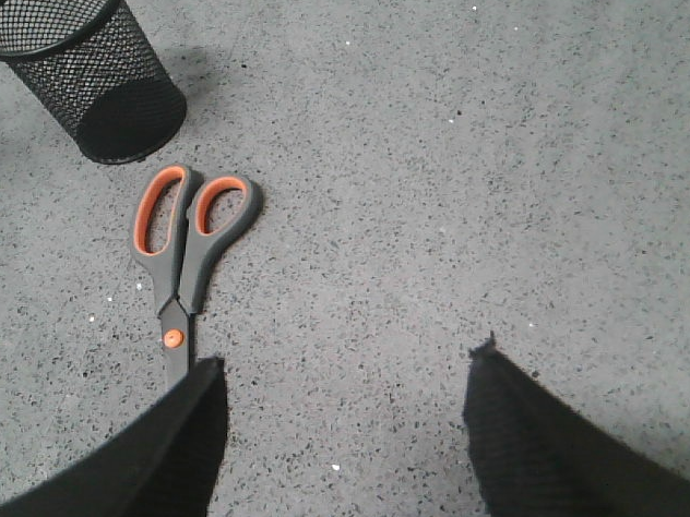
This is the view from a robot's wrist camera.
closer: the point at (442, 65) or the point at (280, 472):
the point at (280, 472)
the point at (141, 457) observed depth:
7.7 centimetres
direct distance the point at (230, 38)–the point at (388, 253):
24.4 centimetres
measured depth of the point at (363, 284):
29.4 centimetres
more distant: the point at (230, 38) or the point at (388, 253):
the point at (230, 38)
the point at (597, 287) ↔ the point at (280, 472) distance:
18.0 centimetres
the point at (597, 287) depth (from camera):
27.0 centimetres
